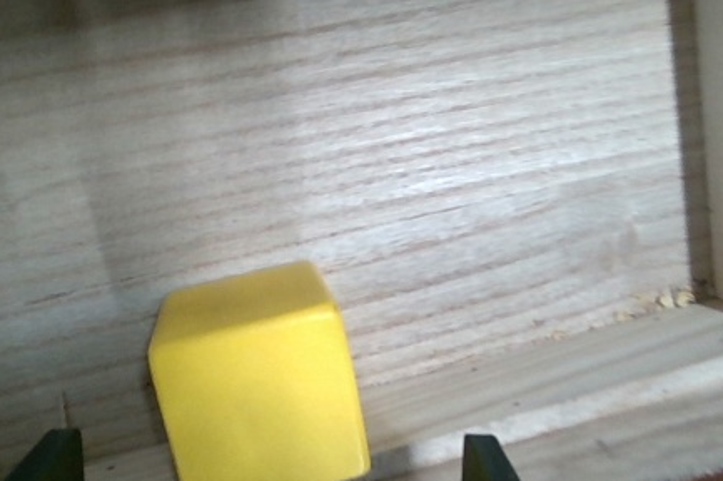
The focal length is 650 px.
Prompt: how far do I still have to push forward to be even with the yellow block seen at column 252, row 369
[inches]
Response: 0.3 inches

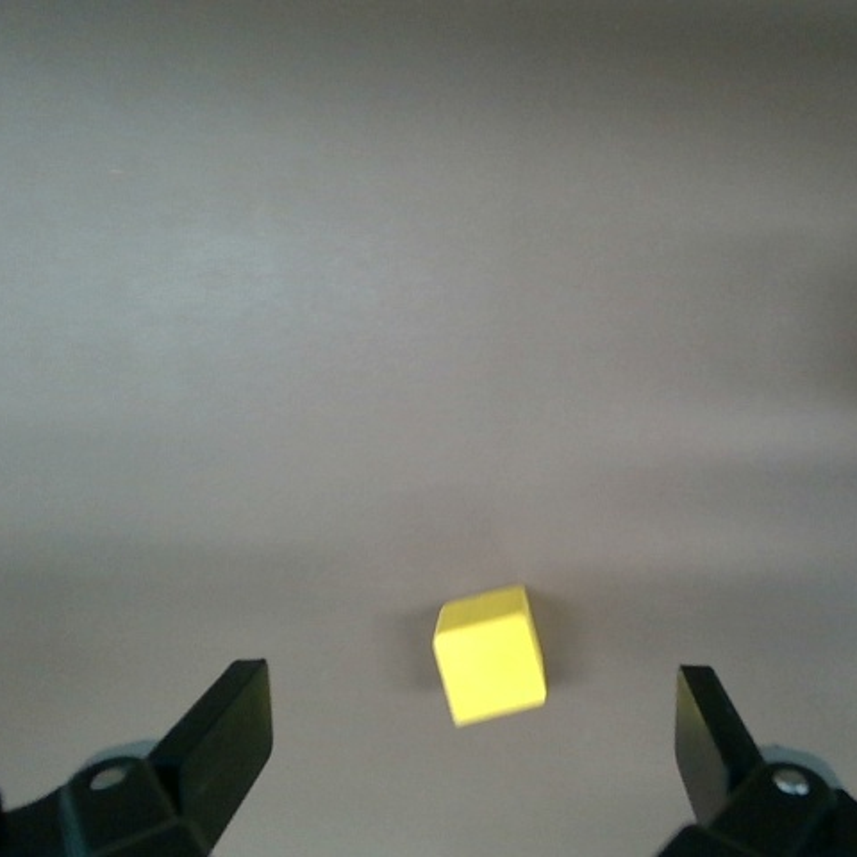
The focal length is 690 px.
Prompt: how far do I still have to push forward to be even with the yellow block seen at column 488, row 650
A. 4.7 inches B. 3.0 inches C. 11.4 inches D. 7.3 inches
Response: D. 7.3 inches

